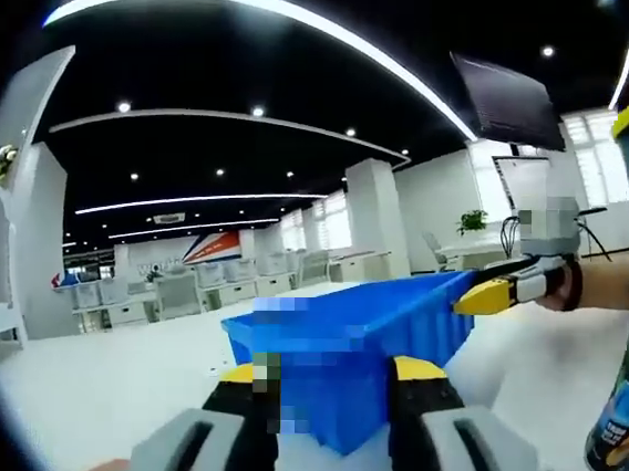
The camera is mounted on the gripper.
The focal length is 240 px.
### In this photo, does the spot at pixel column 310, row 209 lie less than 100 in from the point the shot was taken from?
no

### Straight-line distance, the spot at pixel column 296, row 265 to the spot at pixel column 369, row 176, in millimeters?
2643 mm

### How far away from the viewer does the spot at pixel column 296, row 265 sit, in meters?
2.717 m

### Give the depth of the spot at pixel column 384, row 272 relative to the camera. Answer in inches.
148.1 in

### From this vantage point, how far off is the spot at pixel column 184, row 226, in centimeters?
589.6 cm

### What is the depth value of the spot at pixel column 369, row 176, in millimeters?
4440 mm

